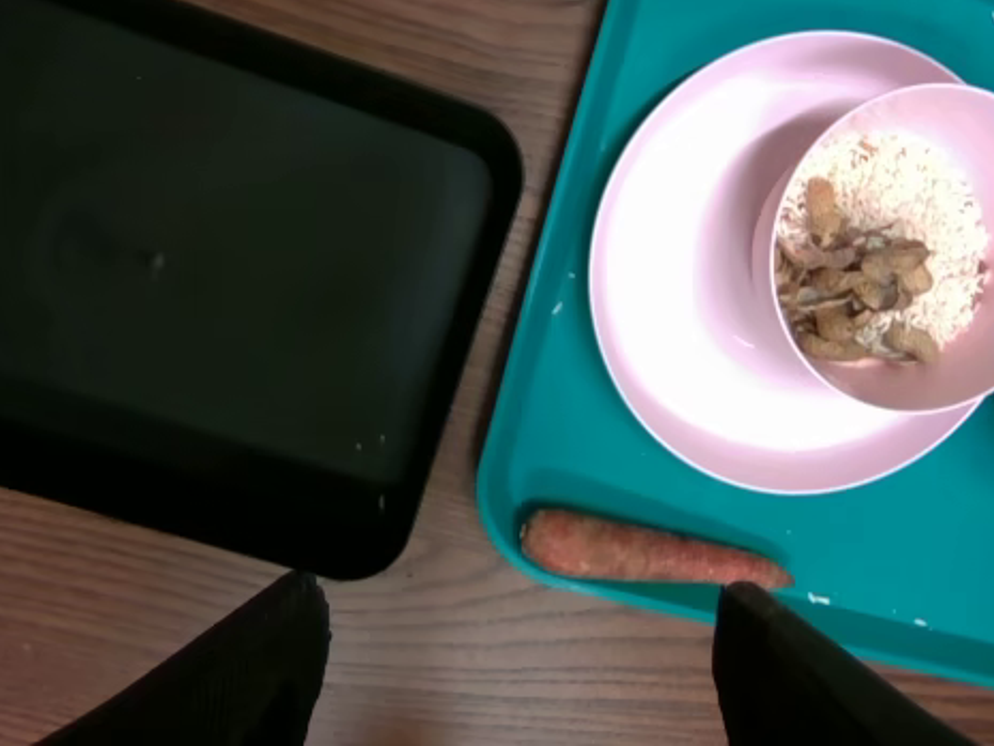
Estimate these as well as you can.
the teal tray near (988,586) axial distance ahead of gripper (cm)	18.0
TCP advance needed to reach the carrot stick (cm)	15.4
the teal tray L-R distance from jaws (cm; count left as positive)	-22.4
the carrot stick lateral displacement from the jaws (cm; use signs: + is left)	-2.3
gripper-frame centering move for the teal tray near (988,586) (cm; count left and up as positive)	(-22.4, -16.9)
